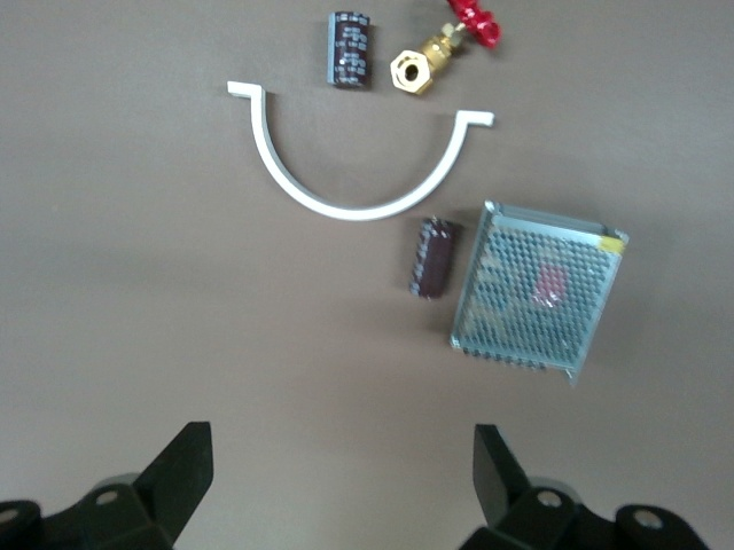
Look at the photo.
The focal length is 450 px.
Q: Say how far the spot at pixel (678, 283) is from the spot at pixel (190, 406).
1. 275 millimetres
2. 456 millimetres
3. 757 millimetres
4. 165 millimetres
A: 2
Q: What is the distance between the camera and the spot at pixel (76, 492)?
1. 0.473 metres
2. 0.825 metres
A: 1
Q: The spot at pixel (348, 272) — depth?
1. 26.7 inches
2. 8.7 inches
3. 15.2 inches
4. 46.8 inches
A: 3
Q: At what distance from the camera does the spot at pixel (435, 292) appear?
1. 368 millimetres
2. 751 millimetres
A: 1
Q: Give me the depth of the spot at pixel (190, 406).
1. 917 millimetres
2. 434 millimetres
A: 2
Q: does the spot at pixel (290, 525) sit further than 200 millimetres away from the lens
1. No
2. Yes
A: 2
